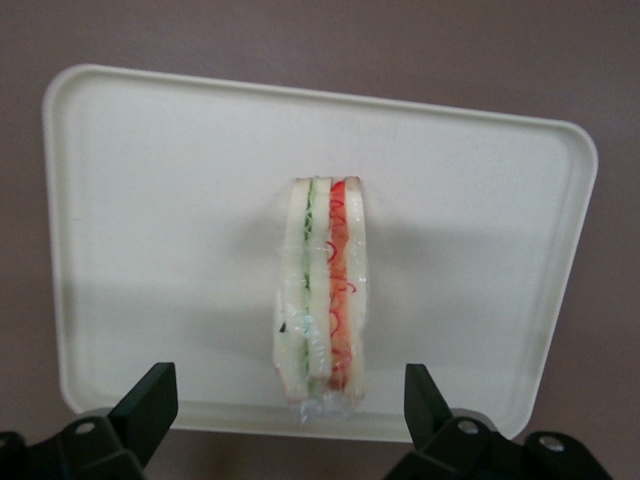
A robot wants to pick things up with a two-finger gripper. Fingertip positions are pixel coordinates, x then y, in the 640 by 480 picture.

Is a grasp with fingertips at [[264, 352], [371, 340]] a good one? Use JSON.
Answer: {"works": true}

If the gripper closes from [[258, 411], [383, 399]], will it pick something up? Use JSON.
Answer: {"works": false, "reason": "slips"}

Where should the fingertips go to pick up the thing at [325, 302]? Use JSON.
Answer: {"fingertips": [[259, 295], [380, 296]]}

